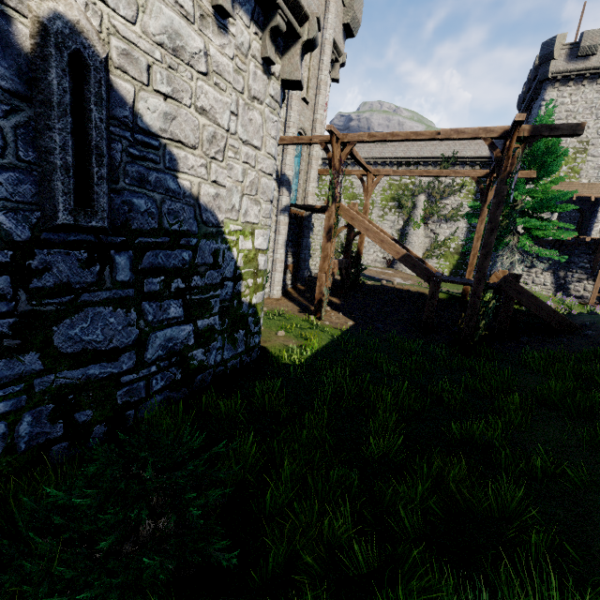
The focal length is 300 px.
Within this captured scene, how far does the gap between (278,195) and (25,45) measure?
12659 millimetres

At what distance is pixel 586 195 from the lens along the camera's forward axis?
27.2m

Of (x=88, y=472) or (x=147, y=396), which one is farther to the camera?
(x=147, y=396)

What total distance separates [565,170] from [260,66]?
113ft

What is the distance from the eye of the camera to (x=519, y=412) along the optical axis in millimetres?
6023

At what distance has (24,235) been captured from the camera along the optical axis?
3.46m

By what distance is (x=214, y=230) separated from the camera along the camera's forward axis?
6164 mm

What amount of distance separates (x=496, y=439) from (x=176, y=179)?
7.52 meters

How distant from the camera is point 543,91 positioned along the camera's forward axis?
2834 cm

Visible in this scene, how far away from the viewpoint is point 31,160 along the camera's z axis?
133 inches

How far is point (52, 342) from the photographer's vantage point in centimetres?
392

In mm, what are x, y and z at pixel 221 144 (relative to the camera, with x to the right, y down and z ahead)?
(-1541, -3055, 5906)

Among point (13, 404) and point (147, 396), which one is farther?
point (147, 396)

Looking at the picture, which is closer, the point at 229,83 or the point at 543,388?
the point at 229,83

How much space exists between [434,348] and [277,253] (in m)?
8.79

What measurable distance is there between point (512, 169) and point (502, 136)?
113 cm

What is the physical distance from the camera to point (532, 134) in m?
9.66

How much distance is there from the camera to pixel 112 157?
4.15 meters

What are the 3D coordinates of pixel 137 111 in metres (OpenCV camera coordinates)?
(-2.35, -2.73, 4.33)

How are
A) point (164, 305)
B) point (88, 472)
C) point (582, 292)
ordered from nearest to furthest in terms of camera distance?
point (88, 472), point (164, 305), point (582, 292)

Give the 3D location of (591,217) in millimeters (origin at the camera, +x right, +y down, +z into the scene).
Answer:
(27624, -7784, 28469)

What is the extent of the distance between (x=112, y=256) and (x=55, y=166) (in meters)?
1.29

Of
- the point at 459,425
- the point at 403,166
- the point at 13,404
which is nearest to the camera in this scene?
the point at 13,404
